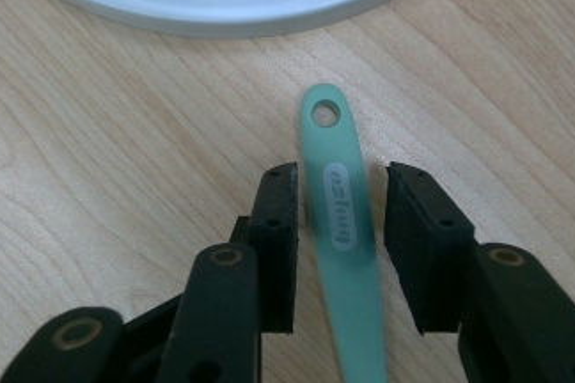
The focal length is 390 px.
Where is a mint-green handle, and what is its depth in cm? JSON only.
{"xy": [332, 158], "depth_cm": 11.0}
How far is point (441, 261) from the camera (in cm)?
7.1
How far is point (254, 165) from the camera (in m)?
0.12
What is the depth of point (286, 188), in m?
0.08
